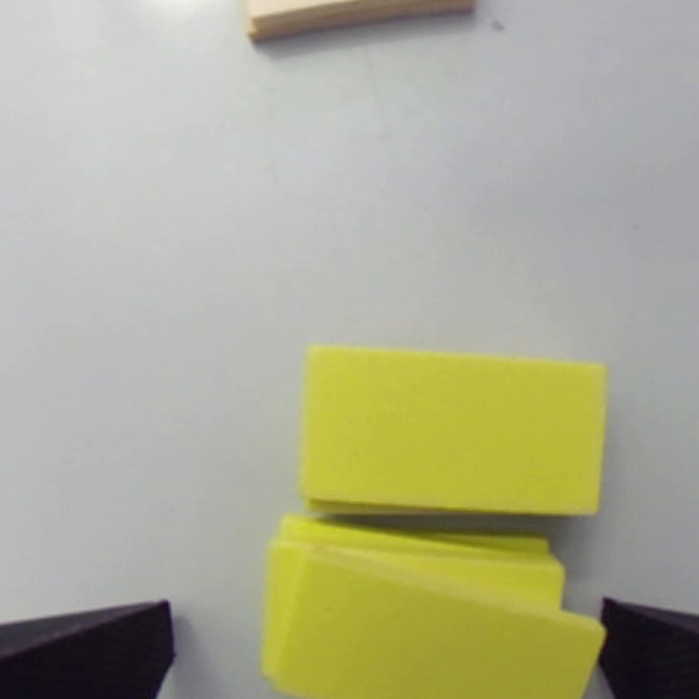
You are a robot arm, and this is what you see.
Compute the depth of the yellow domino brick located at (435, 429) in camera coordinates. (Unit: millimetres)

97 mm

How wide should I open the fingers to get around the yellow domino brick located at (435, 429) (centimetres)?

2.1 cm

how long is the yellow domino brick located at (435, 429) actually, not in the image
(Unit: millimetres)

42 mm

